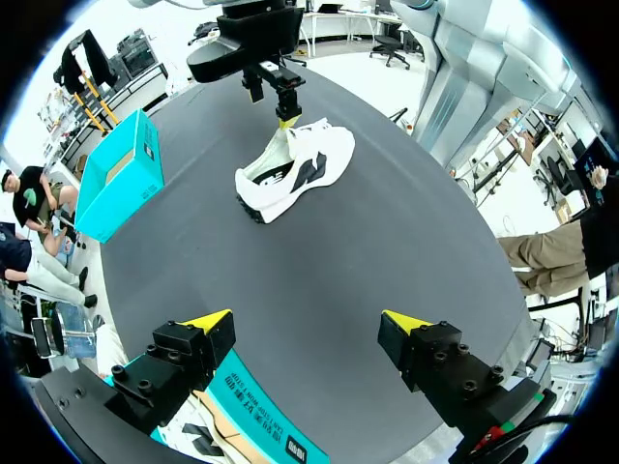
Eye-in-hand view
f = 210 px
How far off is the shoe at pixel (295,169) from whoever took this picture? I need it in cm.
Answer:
34.1 cm
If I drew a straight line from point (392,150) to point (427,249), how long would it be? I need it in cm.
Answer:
26.8 cm
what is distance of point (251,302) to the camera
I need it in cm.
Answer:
35.2 cm
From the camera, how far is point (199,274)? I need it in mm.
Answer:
370 mm
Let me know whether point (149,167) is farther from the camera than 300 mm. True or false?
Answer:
True
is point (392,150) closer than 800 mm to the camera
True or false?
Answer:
True
